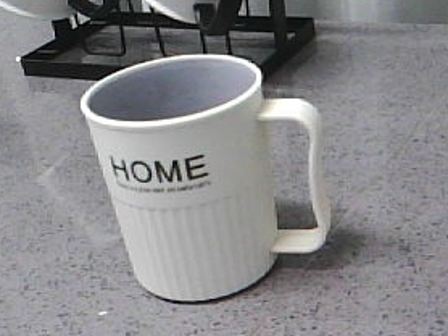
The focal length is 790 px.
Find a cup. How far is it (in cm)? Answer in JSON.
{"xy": [174, 123], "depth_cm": 32.0}
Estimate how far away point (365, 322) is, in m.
0.350
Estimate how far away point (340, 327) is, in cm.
34.9
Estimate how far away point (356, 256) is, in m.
0.393
